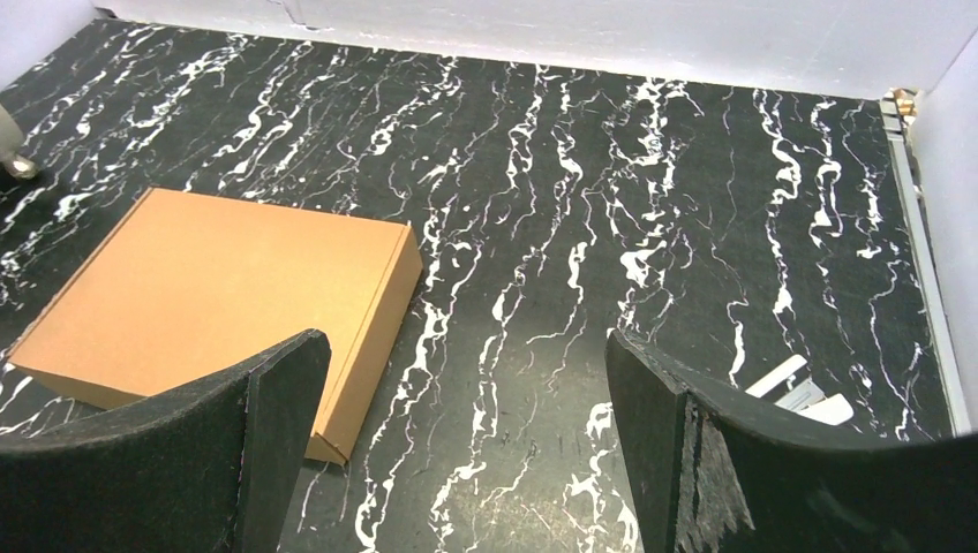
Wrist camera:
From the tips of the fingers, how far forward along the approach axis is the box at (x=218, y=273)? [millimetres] Close to 182 mm.
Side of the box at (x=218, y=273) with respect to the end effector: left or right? My answer: left.
